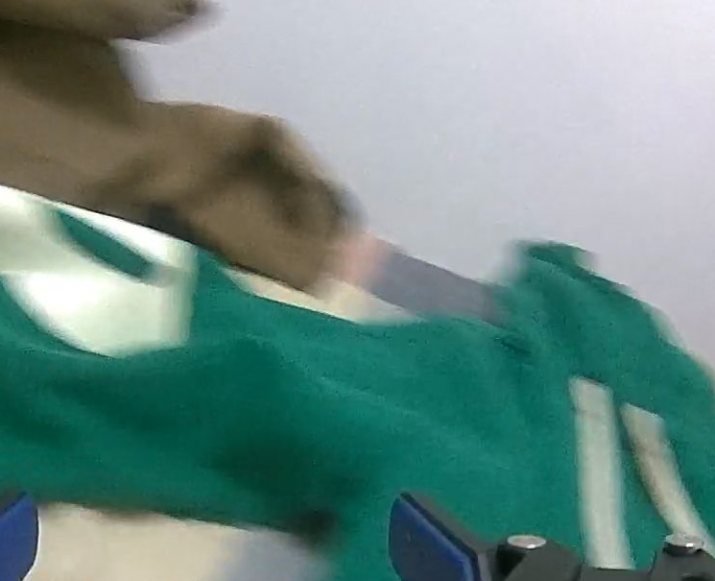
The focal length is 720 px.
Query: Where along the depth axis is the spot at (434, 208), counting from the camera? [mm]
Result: 1669 mm
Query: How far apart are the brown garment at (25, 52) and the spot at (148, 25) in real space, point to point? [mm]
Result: 79 mm
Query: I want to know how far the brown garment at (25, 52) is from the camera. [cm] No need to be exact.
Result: 40 cm
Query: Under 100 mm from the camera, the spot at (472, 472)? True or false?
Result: false
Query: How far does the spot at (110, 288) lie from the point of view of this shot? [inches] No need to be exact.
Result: 13 in
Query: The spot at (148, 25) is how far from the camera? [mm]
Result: 415 mm
